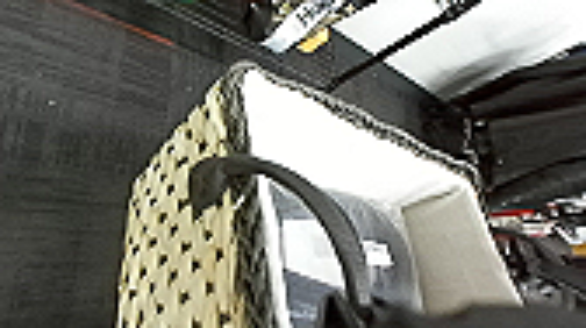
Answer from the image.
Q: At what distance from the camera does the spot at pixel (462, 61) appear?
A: 1.58 m
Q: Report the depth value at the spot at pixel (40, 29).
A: 0.66 m
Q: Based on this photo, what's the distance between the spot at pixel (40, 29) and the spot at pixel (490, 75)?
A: 1.94 m
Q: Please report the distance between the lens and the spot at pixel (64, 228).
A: 0.61 m
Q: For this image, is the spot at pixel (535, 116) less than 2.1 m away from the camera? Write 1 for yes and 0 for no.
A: 1
